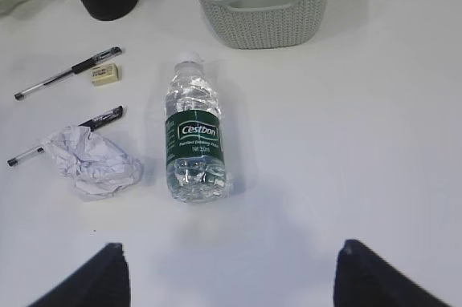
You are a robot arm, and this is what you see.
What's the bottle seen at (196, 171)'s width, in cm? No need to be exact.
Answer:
6 cm
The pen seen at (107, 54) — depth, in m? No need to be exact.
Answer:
0.52 m
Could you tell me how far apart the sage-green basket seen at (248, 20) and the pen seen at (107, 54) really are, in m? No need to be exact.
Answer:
0.21 m
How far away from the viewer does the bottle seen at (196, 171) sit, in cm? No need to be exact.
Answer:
38 cm
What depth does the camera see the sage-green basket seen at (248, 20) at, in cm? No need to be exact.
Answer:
43 cm
